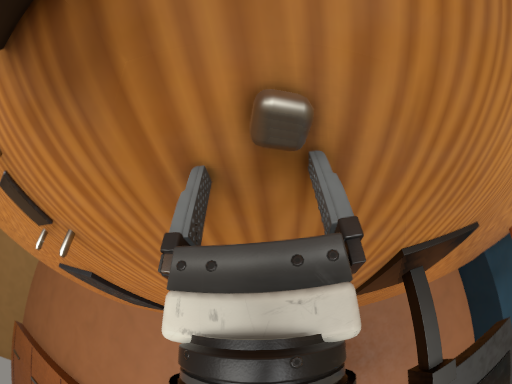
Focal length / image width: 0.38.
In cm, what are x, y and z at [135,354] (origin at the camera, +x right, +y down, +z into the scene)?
(-116.4, 156.9, 112.4)

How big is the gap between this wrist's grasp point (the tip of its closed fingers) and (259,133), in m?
0.043

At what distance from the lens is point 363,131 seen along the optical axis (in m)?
0.108

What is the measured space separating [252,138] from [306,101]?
0.032 metres

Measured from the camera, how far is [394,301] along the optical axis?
46.57 inches

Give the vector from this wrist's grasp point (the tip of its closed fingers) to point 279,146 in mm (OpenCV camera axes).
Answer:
(11, -6, -36)

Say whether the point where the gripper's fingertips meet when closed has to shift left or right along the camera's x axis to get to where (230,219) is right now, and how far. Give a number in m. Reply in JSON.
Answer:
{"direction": "left", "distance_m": 0.025}

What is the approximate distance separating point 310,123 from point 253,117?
27mm

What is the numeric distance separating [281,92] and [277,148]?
0.028m

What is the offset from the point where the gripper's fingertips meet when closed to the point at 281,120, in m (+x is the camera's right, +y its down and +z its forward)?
(0.010, -0.015, -0.047)

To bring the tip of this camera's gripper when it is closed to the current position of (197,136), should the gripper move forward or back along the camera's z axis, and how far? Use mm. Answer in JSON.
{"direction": "back", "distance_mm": 18}

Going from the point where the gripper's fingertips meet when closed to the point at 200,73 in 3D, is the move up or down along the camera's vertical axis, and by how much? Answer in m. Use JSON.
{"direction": "up", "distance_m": 0.043}

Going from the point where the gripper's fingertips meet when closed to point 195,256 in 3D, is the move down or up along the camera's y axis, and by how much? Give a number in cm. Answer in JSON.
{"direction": "down", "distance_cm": 4.2}

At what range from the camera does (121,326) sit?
1319 millimetres

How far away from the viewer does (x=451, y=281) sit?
1.067 metres

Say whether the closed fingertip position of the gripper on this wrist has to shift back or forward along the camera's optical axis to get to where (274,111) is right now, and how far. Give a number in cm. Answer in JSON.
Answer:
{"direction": "back", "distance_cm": 5.0}

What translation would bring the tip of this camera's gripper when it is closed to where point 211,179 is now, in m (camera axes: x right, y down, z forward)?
(-0.034, 0.008, 0.010)

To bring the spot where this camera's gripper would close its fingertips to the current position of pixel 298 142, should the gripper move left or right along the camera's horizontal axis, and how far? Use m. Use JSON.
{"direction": "right", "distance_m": 0.020}

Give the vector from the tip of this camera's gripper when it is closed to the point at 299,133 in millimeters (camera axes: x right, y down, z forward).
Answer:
(20, -11, -42)

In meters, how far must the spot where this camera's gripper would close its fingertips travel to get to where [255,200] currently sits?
0.037
